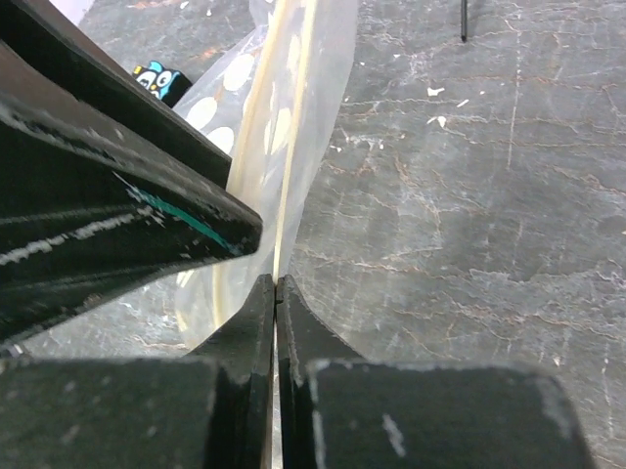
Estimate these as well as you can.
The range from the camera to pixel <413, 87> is 30.7 cm.
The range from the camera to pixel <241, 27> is 40.3 cm.
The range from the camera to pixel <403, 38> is 32.5 cm.
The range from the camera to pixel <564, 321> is 22.6 cm.
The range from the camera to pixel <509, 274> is 24.3 cm.
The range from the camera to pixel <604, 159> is 24.5 cm.
